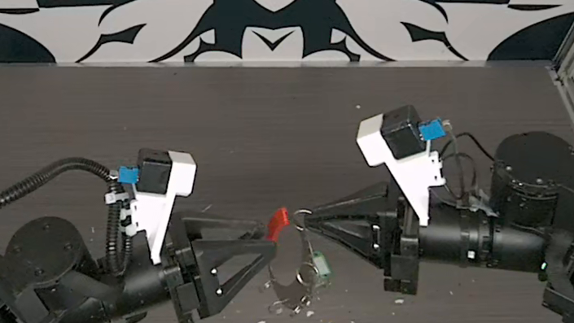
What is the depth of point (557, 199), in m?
0.43
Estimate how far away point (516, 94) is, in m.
1.22
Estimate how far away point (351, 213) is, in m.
0.53
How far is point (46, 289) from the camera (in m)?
0.45
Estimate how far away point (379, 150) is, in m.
0.48
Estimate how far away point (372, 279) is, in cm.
94.3
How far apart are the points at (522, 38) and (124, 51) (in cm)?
79.7
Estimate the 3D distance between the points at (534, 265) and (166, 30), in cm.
87.2
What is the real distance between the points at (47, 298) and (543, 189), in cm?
36.8
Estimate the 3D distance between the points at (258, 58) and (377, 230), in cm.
77.6
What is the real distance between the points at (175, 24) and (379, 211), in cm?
79.3
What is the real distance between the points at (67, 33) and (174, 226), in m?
0.78
